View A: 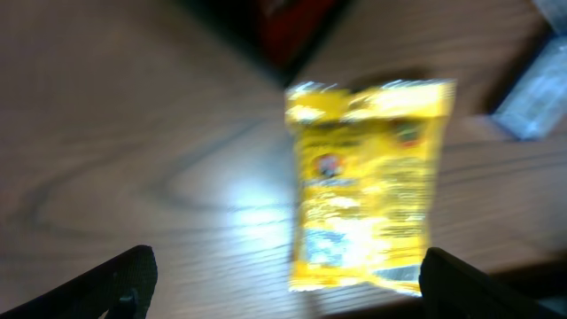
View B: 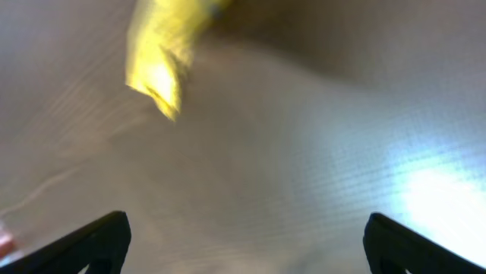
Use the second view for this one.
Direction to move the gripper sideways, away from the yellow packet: right.
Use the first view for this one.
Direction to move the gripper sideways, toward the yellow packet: right.
